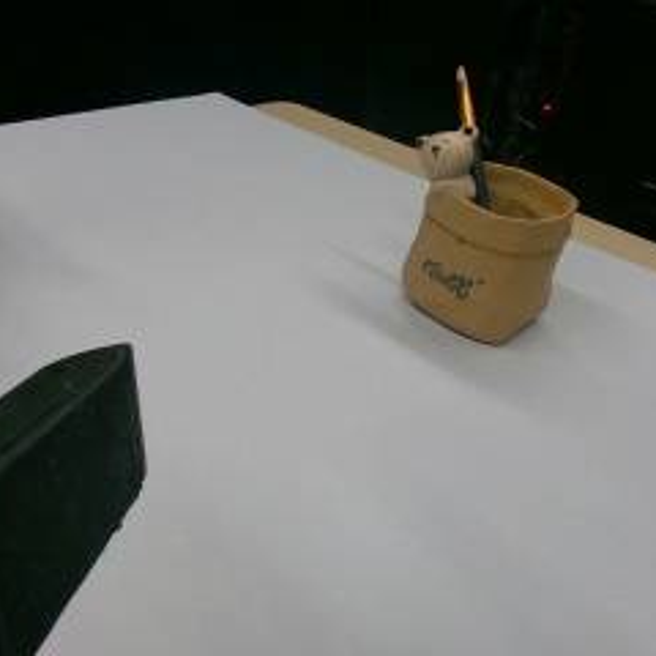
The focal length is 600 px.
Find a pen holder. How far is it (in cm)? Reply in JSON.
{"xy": [479, 266], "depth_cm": 30.4}
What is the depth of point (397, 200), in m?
0.48
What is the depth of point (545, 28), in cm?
190.3
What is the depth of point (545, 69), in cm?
197.2
